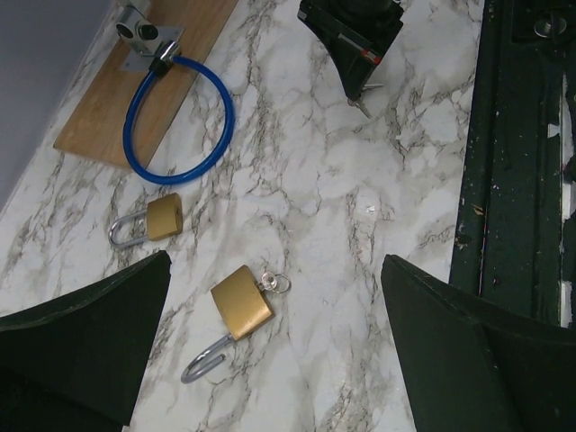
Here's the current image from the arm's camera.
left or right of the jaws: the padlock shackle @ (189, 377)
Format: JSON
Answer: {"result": "left"}
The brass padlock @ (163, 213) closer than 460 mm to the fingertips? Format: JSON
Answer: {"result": true}
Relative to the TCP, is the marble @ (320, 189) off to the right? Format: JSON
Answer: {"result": true}
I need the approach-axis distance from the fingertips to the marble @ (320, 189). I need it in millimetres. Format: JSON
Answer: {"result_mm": 215}
